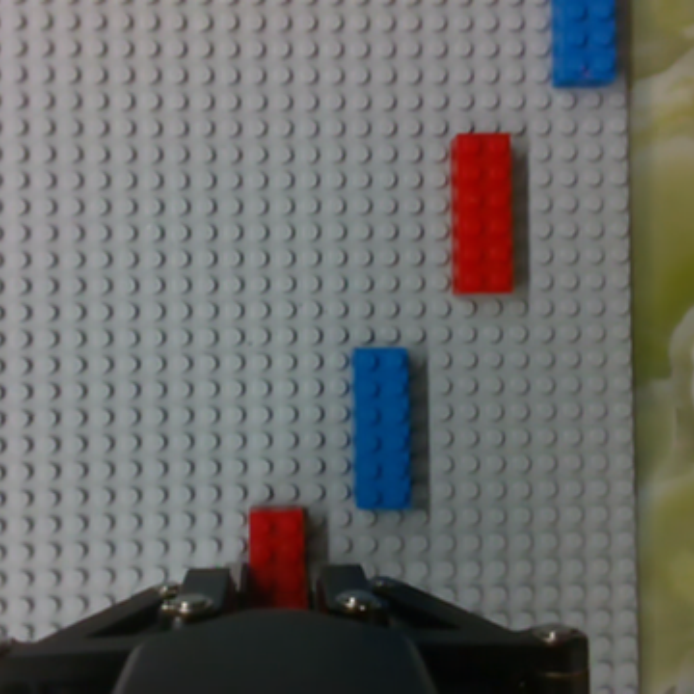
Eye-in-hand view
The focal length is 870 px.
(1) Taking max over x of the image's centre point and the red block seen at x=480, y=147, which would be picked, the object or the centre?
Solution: The object.
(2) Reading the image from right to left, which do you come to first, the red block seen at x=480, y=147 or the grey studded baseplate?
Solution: The red block.
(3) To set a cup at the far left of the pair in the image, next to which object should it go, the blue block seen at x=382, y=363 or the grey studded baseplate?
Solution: The grey studded baseplate.
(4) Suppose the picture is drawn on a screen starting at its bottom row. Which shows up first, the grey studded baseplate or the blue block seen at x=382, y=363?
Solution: The blue block.
